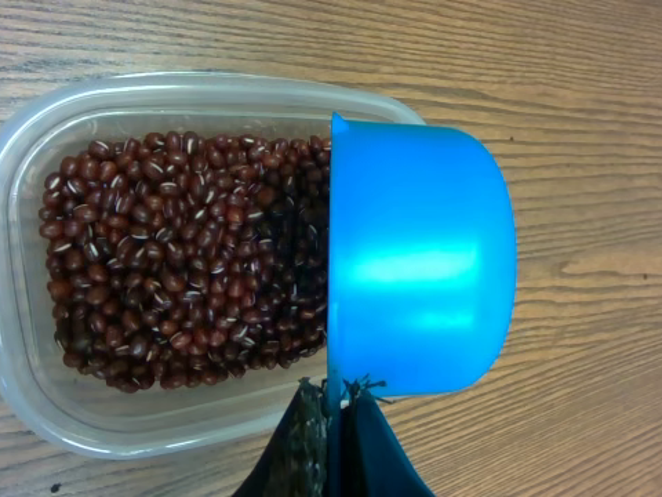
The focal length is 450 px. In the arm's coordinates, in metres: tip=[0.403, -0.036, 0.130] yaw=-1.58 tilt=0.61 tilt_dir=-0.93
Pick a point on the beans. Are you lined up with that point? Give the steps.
Beans: at (170, 256)
Where the gripper would land if lowered vertically: (240, 326)
Gap right in the image ≈ -0.023 m
Gap up in the image ≈ 0.027 m
Image right, in the arm's axes = (cos(yaw), sin(yaw)) = (cos(-1.58), sin(-1.58)) = (-0.009, -1.000)
Image up, in the arm's axes = (-sin(yaw), cos(yaw)) = (1.000, -0.009)
Move = gap right · image right + gap up · image up = -0.023 · (-0.009, -1.000) + 0.027 · (1.000, -0.009) = (0.027, 0.023) m
Target = tip + move = (0.403, -0.036) + (0.027, 0.023) = (0.430, -0.013) m
Distance to move = √(0.027² + 0.023²) = 0.035 m
Lined up (within 0.02 m)? 0.035 ≥ 0.02, so no
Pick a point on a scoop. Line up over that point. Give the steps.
Scoop: at (418, 256)
Where the gripper would land if lowered vertically: (240, 326)
Gap right in the image ≈ 0.019 m
Gap up in the image ≈ 0.033 m
Image right, in the arm's axes = (cos(yaw), sin(yaw)) = (cos(-1.58), sin(-1.58)) = (-0.009, -1.000)
Image up, in the arm's axes = (-sin(yaw), cos(yaw)) = (1.000, -0.009)
Move = gap right · image right + gap up · image up = 0.019 · (-0.009, -1.000) + 0.033 · (1.000, -0.009) = (0.033, -0.019) m
Target = tip + move = (0.403, -0.036) + (0.033, -0.019) = (0.436, -0.055) m
Distance to move = √(0.033² + (-0.019)²) = 0.038 m
Lined up before moving (within 0.02 m)? 0.038 ≥ 0.02, so no
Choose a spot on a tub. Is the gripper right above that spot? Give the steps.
Tub: at (4, 209)
Where the gripper would land if lowered vertically: (240, 326)
Gap right in the image ≈ -0.066 m
Gap up in the image ≈ 0.042 m
Image right, in the arm's axes = (cos(yaw), sin(yaw)) = (cos(-1.58), sin(-1.58)) = (-0.009, -1.000)
Image up, in the arm's axes = (-sin(yaw), cos(yaw)) = (1.000, -0.009)
Move = gap right · image right + gap up · image up = -0.066 · (-0.009, -1.000) + 0.042 · (1.000, -0.009) = (0.043, 0.066) m
Target = tip + move = (0.403, -0.036) + (0.043, 0.066) = (0.446, 0.030) m
Distance to move = √(0.043² + 0.066²) = 0.079 m
Lined up (within 0.02 m)? 0.079 ≥ 0.02, so no
